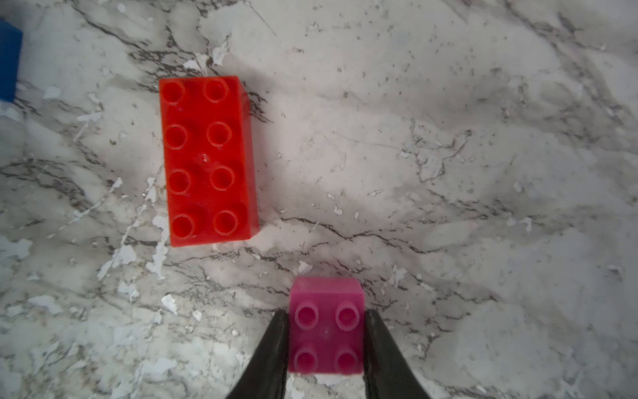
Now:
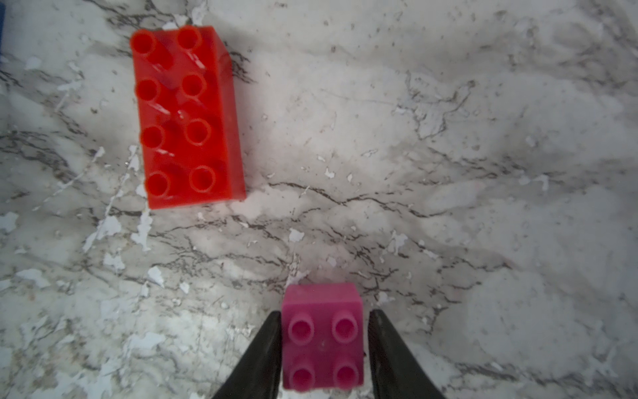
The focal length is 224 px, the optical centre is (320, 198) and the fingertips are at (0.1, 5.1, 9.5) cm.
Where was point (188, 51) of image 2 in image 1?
[215, 102]
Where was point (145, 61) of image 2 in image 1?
[173, 109]
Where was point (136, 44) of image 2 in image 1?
[165, 92]
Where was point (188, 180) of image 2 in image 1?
[212, 223]
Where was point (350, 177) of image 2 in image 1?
[357, 215]
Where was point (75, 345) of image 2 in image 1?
[86, 370]
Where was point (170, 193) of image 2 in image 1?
[193, 234]
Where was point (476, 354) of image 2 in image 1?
[464, 378]
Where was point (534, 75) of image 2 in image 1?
[522, 128]
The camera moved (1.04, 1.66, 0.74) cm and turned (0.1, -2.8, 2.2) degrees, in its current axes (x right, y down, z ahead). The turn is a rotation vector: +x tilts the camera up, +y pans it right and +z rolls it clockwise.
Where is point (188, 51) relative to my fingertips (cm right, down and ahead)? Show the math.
Match in image 1: (215, 102)
Lens distortion: small
Without the rotation = (215, 102) rotated by (-0.1, 2.8, -2.2) degrees = (225, 108)
Disparity in y = 108 - 51 = 57 px
Pixels from centre = 108 - 198 = -90 px
Depth = (focal length * move down - pixels from centre * move ahead) / disparity = (224 * 1.66 - (-90) * 0.74) / 57 = (371.84 - (-66.6)) / 57 = 438.44 / 57 = 7.7 cm
Right of the camera: about -4.6 cm
Down from the camera: about -4.7 cm
From the fingertips = (right, down, depth) - fingertips = (-4.6, -4.7, 7.7) - (0.1, 5.1, 9.5) = (-4.7, -9.8, -1.8) cm
Is that point where the fingertips would close? no
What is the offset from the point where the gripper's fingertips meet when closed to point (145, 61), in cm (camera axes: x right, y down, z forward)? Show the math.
Match in image 1: (173, 109)
Lens distortion: small
Without the rotation = (173, 109) rotated by (-0.1, 2.8, -2.2) degrees = (185, 117)
Disparity in y = 117 - 61 = 56 px
Pixels from centre = 117 - 198 = -81 px
Depth = (focal length * move down - pixels from centre * move ahead) / disparity = (224 * 1.66 - (-81) * 0.74) / 56 = (371.84 - (-59.94)) / 56 = 431.78 / 56 = 7.7 cm
Right of the camera: about -6.1 cm
Down from the camera: about -4.4 cm
From the fingertips = (right, down, depth) - fingertips = (-6.1, -4.4, 7.7) - (0.1, 5.1, 9.5) = (-6.2, -9.5, -1.8) cm
Is that point where the fingertips would close? no
